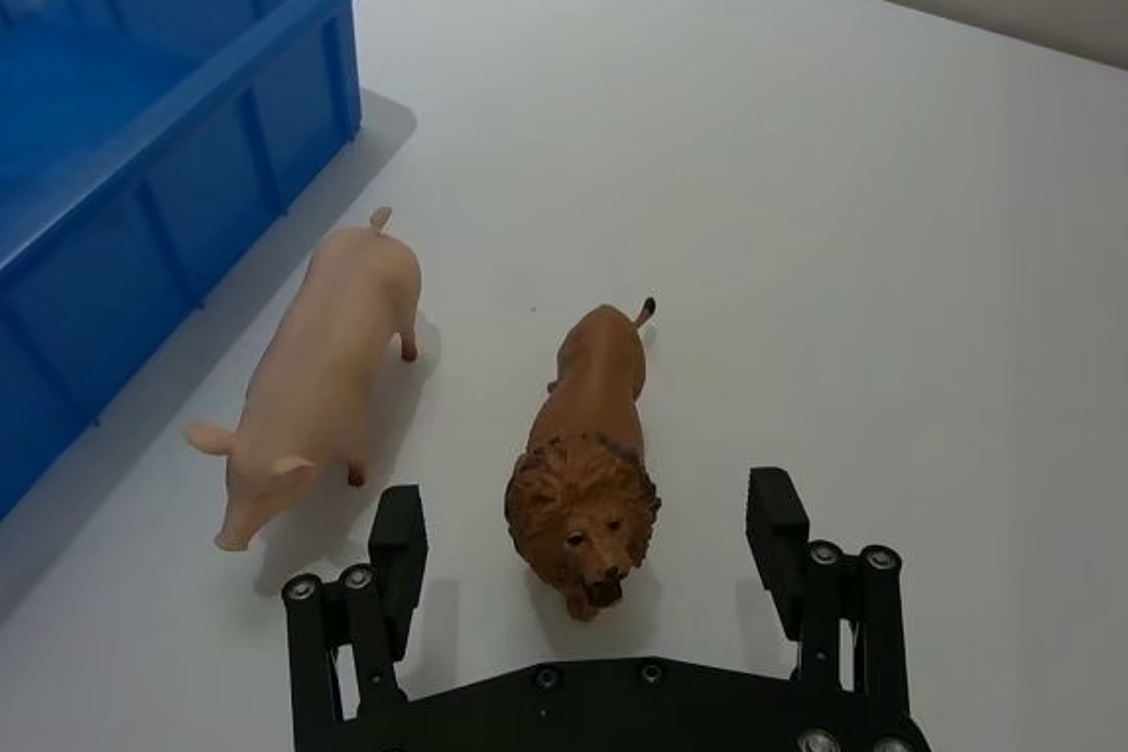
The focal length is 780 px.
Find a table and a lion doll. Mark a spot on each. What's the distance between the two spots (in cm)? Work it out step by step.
Table: at (922, 223), depth ~ 31.4 cm
Lion doll: at (587, 439), depth ~ 16.8 cm
Offset in the image plane ~ 15.4 cm
Depth offset = 31.4 - 16.8 = 14.6 cm
Straight-line distance = sqrt(offset in the image plane**2 + depth offset**2) = sqrt(15.4**2 + 14.6**2) = 21.2 cm
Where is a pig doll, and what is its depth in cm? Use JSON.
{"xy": [321, 371], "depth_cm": 18.6}
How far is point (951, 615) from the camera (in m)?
0.213
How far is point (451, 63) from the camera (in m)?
0.351
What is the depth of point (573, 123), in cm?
33.3
